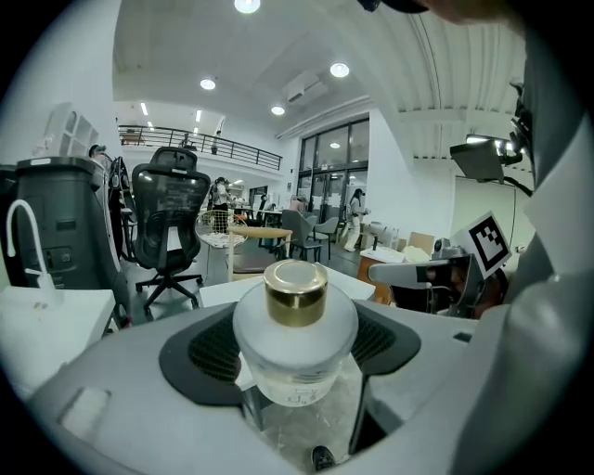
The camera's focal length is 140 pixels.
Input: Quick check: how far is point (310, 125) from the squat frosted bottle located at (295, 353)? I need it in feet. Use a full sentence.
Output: Between point (310, 125) and the squat frosted bottle located at (295, 353), the distance is 22.0 ft.
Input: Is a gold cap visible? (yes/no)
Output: Yes
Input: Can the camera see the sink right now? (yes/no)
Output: No
